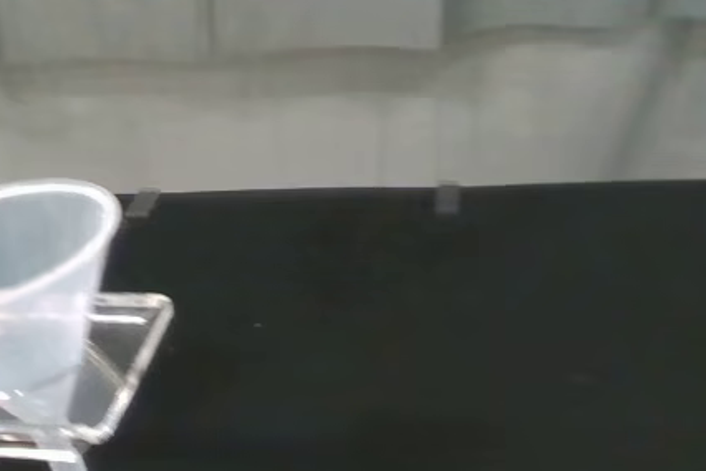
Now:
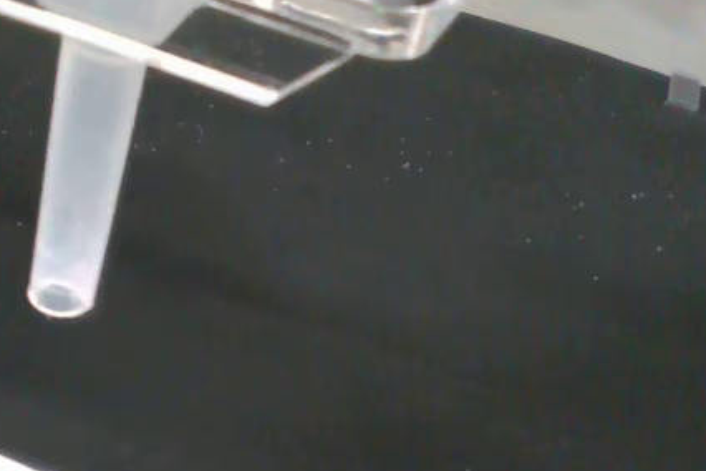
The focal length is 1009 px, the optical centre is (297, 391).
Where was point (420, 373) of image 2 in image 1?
[282, 469]
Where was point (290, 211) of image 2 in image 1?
[185, 385]
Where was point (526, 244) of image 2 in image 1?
[342, 357]
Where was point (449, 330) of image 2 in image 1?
[298, 434]
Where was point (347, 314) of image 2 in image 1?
[231, 444]
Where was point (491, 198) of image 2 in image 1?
[316, 331]
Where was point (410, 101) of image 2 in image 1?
[253, 276]
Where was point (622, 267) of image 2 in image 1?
[407, 353]
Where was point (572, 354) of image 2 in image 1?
[377, 424]
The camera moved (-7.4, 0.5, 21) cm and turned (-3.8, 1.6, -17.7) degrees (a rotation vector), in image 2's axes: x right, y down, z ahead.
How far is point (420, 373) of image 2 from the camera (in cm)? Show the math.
Match in image 1: (282, 469)
Lens distortion: small
Without the rotation = (282, 469) rotated by (3.8, -1.6, 17.7) degrees = (242, 390)
Disparity in x = 242 - 420 = -178 px
Pixels from centre = 242 - 297 = -55 px
Depth = (focal length · move right - pixels from centre · move ahead) / disparity = (1009 · (-7.4) - (-55) · 21) / (-178) = (-7466.6 - (-1155)) / (-178) = -6311.6 / (-178) = 35.5 cm
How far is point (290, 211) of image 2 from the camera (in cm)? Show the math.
Match in image 1: (185, 385)
Lens distortion: small
Without the rotation = (185, 385) rotated by (3.8, -1.6, 17.7) degrees = (174, 280)
Disparity in x = 174 - 290 = -116 px
Pixels from centre = 174 - 297 = -123 px
Depth = (focal length · move right - pixels from centre · move ahead) / disparity = (1009 · (-7.4) - (-123) · 21) / (-116) = (-7466.6 - (-2583)) / (-116) = -4883.6 / (-116) = 42.1 cm
